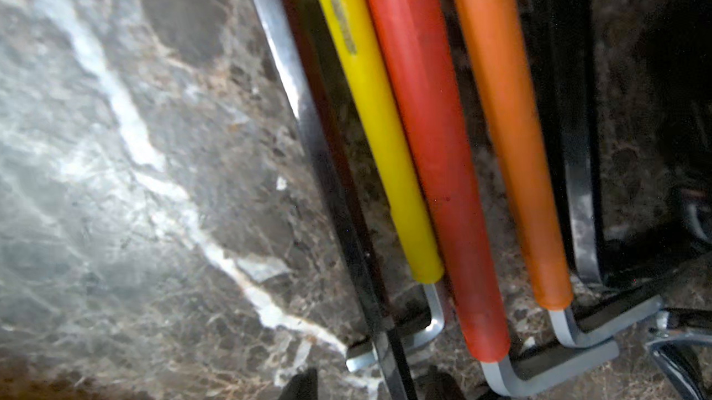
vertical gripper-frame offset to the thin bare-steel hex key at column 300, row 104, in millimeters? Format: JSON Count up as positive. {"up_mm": 65}
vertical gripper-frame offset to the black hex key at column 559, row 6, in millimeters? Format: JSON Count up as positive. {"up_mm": 82}
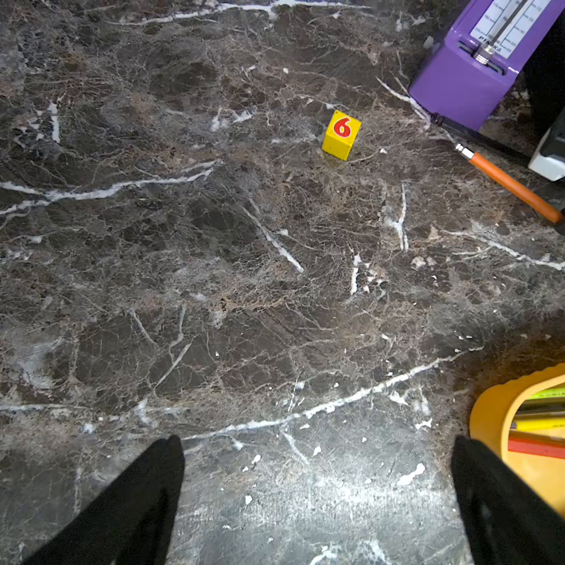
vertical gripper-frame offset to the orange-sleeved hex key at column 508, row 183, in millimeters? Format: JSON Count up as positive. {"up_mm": 15}
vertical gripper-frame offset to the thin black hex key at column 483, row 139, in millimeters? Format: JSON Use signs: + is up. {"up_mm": 53}
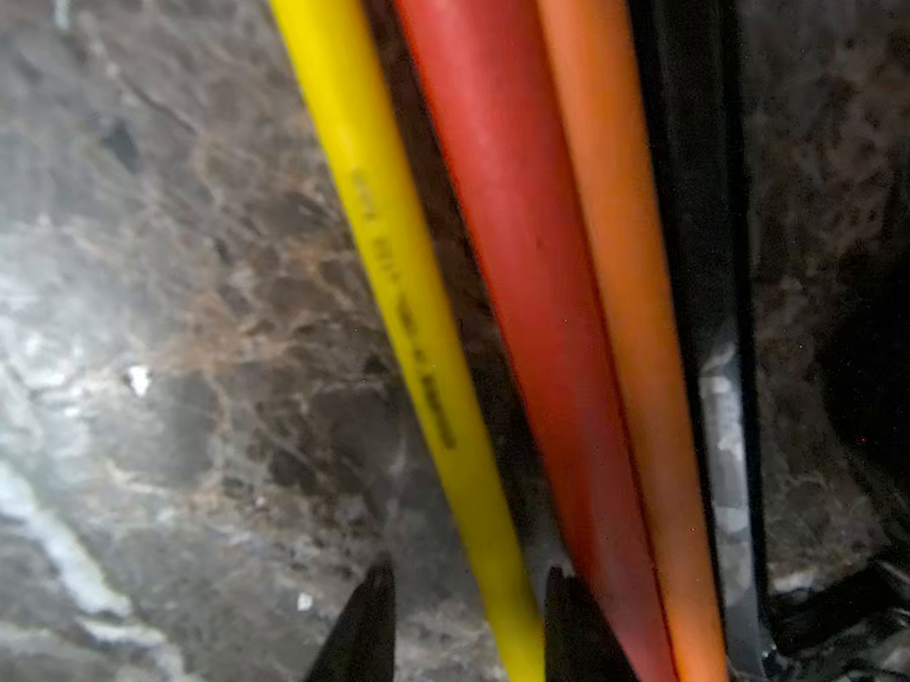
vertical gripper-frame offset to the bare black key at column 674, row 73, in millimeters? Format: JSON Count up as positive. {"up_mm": 79}
